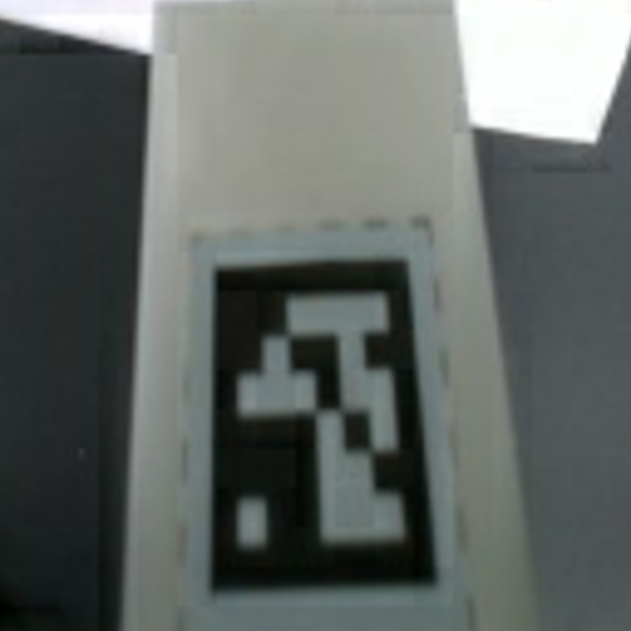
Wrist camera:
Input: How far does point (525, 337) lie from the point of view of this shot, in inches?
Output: 9.8
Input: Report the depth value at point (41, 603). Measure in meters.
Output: 0.286
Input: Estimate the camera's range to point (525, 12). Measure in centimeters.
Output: 16.9
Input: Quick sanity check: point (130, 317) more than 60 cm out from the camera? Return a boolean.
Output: false
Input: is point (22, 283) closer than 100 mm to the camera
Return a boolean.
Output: false
